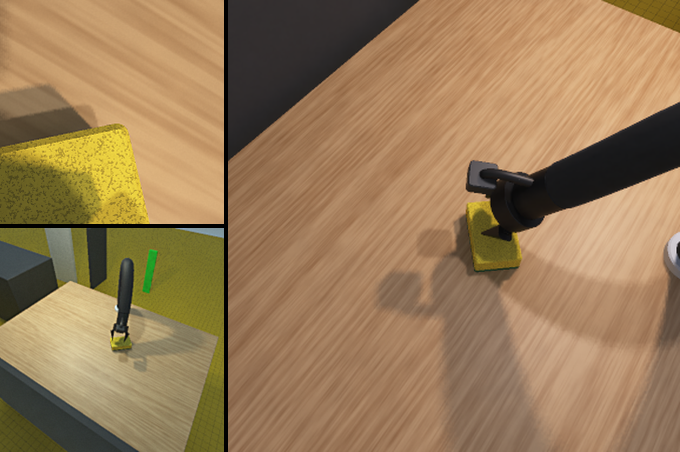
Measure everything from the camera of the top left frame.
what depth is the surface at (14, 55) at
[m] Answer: 0.144 metres
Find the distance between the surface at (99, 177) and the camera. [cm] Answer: 10.9 centimetres
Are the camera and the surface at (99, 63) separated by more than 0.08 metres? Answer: yes
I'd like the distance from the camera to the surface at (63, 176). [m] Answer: 0.107 metres
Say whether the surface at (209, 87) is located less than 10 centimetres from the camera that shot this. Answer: no
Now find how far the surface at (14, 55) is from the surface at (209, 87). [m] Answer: 0.081 metres
